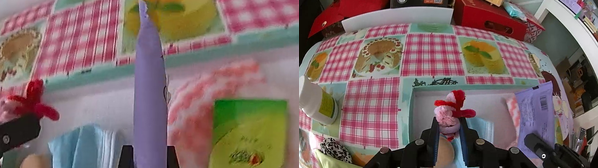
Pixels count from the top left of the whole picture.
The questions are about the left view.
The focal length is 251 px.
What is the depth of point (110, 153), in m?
0.183
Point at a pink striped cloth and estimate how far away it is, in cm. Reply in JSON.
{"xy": [206, 85], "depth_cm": 17.3}
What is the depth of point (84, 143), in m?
0.198
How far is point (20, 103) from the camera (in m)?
0.181
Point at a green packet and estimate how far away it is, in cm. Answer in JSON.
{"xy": [248, 150], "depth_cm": 13.6}
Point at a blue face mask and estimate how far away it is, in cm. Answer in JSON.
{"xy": [76, 167], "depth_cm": 18.5}
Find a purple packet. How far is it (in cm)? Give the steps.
Pixel: (151, 109)
Endpoints: (133, 123), (167, 121)
Size in the image = sqrt((167 - 133)**2 + (123 - 121)**2) = 34 px
Actual size ~ 1.4 cm
Depth = focal length * actual size / size in the image = 251 * 1.4 / 34 = 10.3 cm
